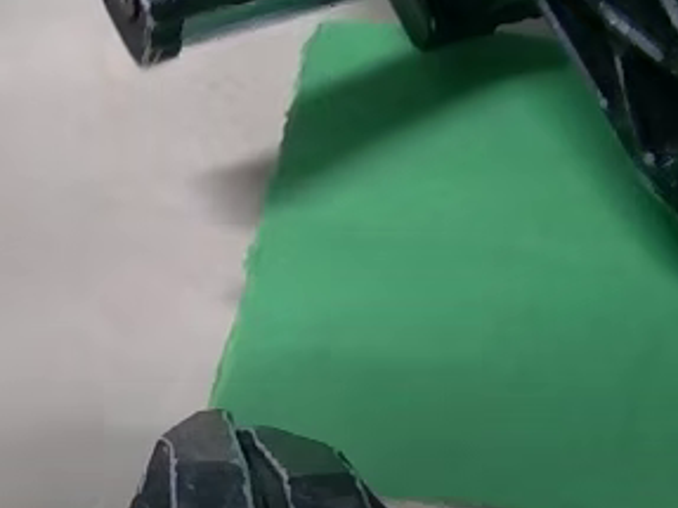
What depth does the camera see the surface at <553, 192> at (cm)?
13.6 cm

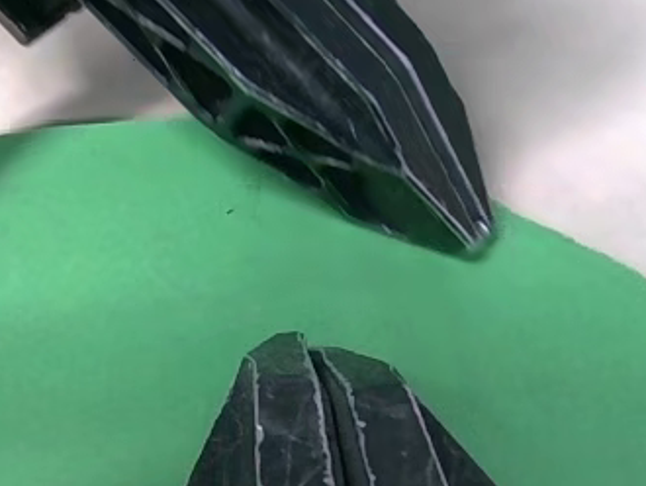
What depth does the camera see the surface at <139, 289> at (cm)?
11.2 cm

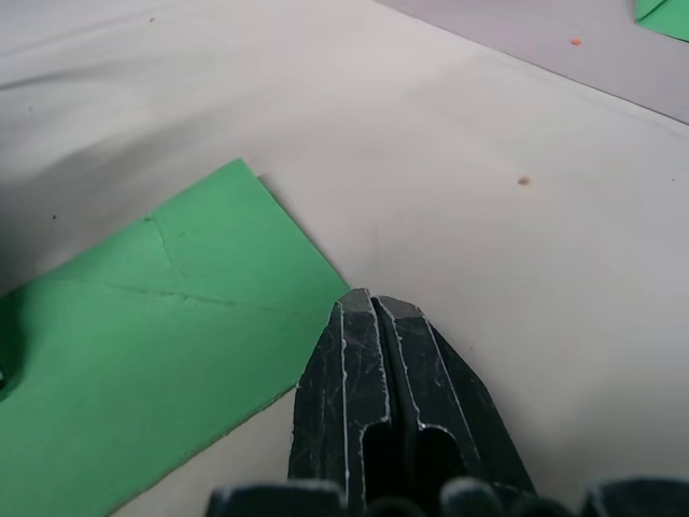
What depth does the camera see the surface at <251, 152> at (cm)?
15.7 cm

